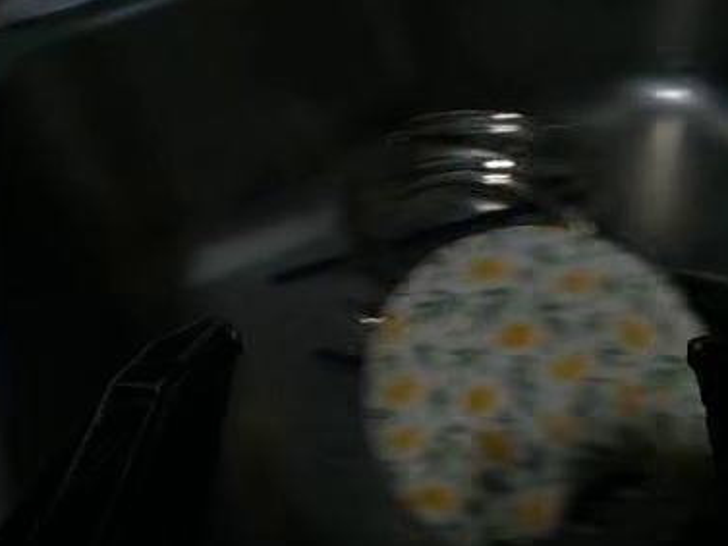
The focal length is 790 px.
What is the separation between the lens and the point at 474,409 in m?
0.395

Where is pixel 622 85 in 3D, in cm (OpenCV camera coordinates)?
(18.3, -13.3, 54.2)

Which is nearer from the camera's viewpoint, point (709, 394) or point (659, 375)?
point (709, 394)

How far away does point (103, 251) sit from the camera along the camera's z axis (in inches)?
16.97

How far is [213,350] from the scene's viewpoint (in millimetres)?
101

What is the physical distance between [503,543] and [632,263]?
0.530 ft

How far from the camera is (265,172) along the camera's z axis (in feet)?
1.628

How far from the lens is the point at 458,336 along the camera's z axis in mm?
411

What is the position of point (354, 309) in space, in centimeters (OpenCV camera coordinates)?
(-0.6, 2.2, 49.2)

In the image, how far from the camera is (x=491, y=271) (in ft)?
1.387

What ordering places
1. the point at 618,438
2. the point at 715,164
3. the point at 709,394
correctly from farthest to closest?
the point at 715,164 → the point at 618,438 → the point at 709,394

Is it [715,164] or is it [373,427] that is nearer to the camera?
[373,427]

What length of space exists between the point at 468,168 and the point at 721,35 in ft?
0.649

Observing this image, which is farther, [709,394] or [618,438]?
[618,438]

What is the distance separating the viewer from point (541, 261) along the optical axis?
16.63 inches

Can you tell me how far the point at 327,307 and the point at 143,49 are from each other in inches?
7.29

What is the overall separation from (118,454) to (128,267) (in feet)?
1.282

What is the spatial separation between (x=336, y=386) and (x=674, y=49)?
32.6 centimetres

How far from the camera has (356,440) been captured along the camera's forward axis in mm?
433

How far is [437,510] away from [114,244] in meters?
0.224

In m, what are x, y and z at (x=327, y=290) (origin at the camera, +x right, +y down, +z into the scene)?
(-0.023, 0.011, 0.505)

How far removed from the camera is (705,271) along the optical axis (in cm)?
46.9

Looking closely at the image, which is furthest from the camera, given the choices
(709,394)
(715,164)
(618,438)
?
(715,164)
